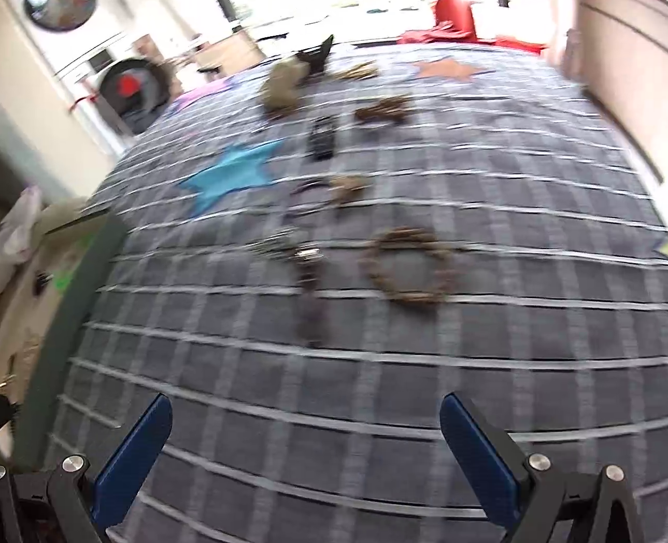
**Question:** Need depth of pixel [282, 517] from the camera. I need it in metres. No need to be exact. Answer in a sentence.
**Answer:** The depth at pixel [282, 517] is 0.12 metres.

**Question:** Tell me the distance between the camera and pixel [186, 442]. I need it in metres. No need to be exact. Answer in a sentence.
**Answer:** The image puts pixel [186, 442] at a depth of 0.16 metres.

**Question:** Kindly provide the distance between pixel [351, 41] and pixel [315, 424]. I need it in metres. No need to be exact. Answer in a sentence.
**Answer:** The distance of pixel [351, 41] from pixel [315, 424] is about 2.28 metres.

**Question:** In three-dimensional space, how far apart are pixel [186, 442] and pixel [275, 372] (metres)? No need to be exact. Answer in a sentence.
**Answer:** The 3D distance between pixel [186, 442] and pixel [275, 372] comes to 0.07 metres.

